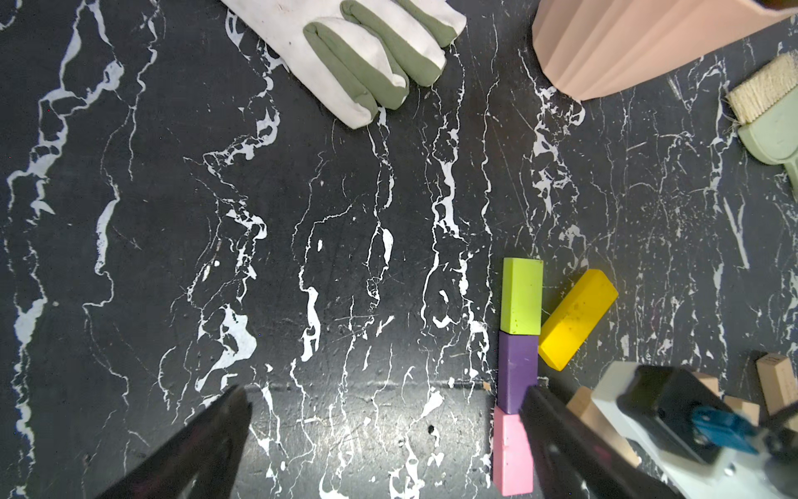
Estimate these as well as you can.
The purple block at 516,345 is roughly three centimetres across.
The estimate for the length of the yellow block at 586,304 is nine centimetres.
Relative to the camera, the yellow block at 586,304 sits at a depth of twenty-five centimetres.
